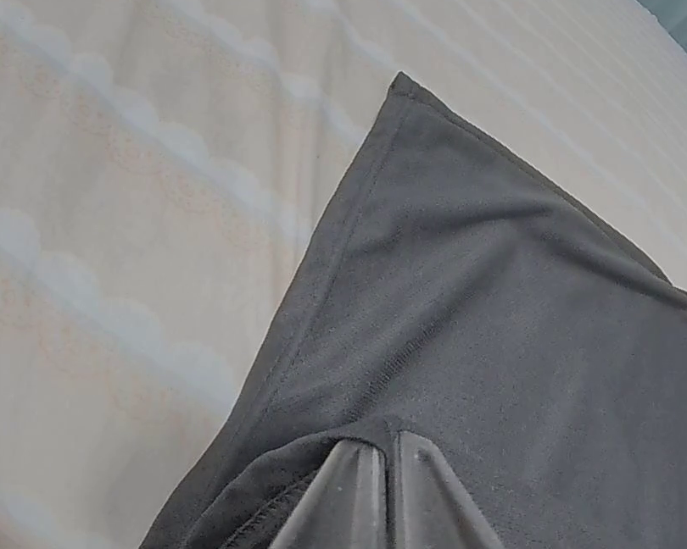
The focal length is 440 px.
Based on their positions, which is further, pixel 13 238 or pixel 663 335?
pixel 663 335

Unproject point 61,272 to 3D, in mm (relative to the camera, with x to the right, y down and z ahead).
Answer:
(-103, 1, 149)

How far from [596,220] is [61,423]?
13.36 inches

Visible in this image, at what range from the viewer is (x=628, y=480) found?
0.21 m

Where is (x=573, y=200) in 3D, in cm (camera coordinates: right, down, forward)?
(16.8, -5.2, 29.3)

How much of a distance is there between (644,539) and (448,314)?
175 millimetres

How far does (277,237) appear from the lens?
19.2 centimetres

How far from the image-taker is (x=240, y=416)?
15.9 centimetres

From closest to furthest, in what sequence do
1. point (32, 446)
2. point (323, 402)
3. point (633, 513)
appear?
point (32, 446), point (323, 402), point (633, 513)

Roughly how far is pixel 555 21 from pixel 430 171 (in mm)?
403

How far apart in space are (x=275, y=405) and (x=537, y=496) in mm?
125

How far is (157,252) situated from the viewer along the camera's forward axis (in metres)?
0.17

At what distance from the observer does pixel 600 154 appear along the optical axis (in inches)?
14.09

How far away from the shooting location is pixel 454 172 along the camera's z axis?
0.24 meters

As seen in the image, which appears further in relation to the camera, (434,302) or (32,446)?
(434,302)

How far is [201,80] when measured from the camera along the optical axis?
0.20 m

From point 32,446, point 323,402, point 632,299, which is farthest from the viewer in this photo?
point 632,299

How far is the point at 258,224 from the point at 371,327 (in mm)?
66

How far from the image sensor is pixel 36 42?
6.67 inches

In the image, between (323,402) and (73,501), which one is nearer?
(73,501)

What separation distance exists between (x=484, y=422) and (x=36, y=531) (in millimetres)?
183

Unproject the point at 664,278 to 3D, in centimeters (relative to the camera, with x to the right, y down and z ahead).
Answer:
(27.0, 1.0, 31.7)

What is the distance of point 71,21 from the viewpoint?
18.1 centimetres
